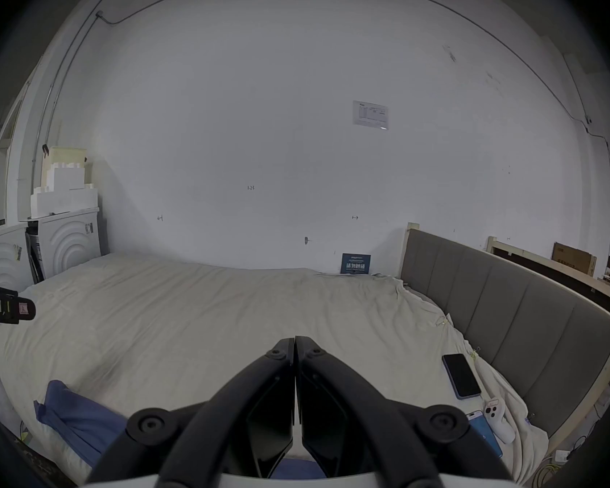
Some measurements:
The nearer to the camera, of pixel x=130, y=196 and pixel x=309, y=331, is pixel x=309, y=331.
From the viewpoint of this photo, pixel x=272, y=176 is 113 cm away.
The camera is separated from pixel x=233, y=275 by 102 cm.
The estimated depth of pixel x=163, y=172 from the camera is 110 cm.
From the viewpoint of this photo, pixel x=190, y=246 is 120 cm away.
